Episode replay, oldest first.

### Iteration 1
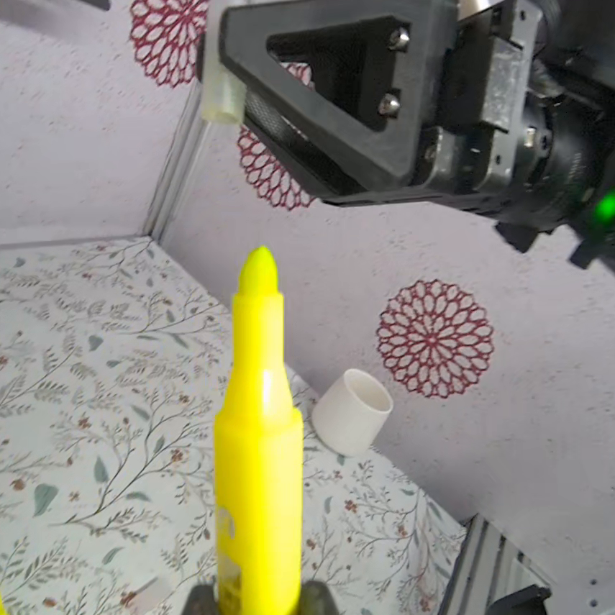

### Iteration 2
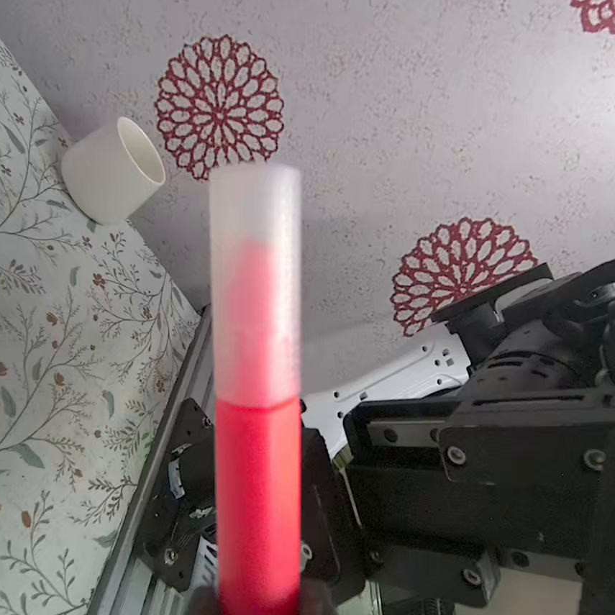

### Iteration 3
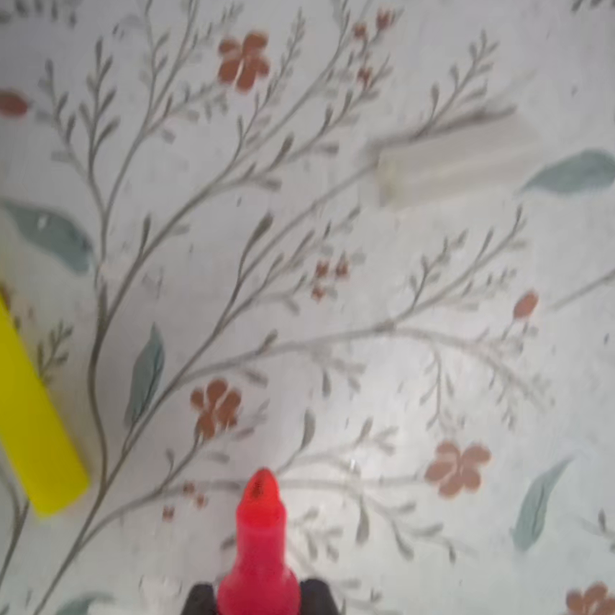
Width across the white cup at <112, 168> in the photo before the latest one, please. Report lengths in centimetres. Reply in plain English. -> It measures about 11.4 centimeters.
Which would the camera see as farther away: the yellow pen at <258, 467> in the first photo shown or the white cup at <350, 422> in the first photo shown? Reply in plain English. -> Looks like the white cup.
